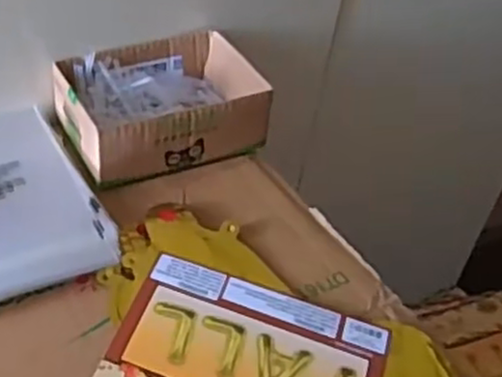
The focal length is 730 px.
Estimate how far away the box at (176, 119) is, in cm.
73.1
